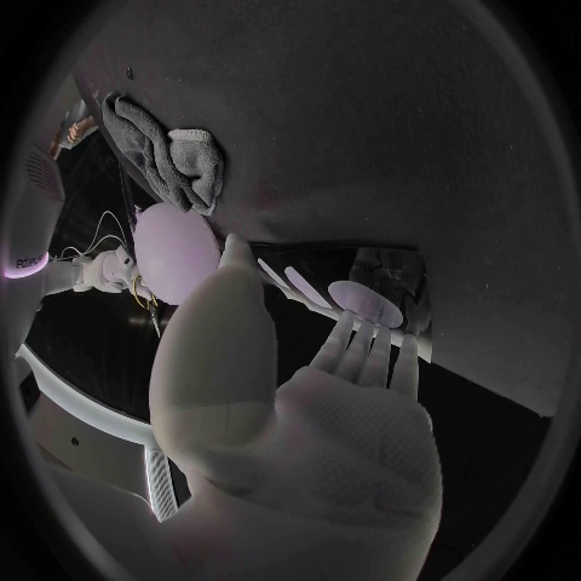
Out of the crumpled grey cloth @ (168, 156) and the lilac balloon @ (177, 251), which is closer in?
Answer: the crumpled grey cloth
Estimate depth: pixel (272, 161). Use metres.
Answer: approximately 0.085 metres
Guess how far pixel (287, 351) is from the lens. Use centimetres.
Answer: approximately 71.4 centimetres
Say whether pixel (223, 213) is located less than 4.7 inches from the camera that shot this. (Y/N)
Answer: N
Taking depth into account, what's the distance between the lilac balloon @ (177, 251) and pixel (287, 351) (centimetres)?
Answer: approximately 57.5 centimetres
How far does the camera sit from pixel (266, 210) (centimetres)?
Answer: approximately 13.6 centimetres
